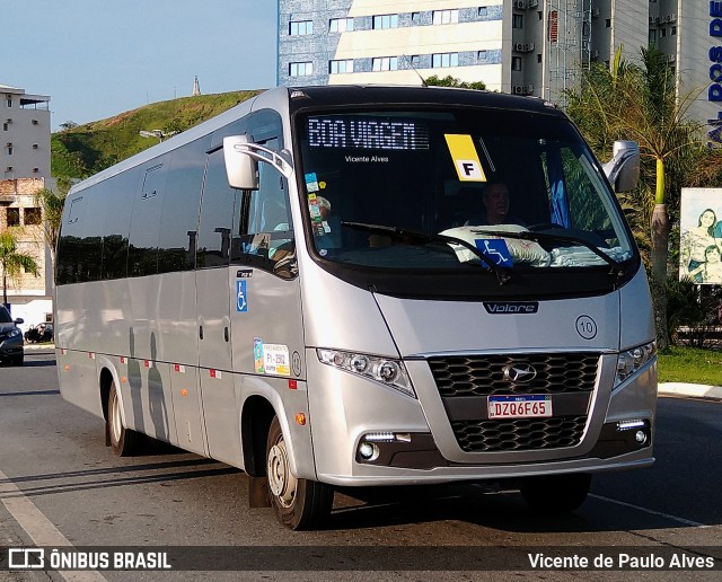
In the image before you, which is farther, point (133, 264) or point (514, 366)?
point (133, 264)

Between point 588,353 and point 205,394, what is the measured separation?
11.6 ft

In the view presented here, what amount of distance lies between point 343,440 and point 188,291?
353cm

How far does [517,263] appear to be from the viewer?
8422 millimetres

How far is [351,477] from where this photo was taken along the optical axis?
802cm

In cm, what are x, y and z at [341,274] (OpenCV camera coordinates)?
(-12, -10, 823)

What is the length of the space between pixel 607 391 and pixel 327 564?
202 cm

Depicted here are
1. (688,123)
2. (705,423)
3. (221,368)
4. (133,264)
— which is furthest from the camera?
(688,123)

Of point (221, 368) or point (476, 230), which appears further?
point (221, 368)

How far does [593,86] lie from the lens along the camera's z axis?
134 ft

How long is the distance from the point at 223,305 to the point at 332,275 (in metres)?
2.02

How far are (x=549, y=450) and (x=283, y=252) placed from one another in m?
2.14

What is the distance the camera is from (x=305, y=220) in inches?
336

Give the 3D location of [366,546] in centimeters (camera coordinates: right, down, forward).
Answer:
(3, 159, 841)

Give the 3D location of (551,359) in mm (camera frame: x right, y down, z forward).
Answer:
(1149, 413, 8164)

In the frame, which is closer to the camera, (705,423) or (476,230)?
(476,230)

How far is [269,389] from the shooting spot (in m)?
8.95

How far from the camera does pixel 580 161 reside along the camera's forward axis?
9484 mm

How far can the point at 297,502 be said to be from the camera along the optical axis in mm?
8750

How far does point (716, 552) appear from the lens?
8.07 m

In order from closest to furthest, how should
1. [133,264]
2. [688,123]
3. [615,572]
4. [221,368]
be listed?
[615,572]
[221,368]
[133,264]
[688,123]

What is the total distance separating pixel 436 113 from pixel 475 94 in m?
0.55

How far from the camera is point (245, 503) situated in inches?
409
